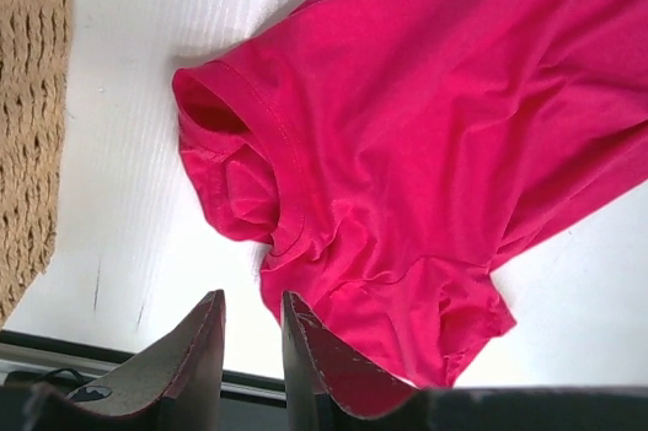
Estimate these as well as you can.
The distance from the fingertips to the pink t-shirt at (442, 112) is 9.8 inches.
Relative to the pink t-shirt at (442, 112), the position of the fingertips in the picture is lower.
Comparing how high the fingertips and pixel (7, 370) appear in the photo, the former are higher.
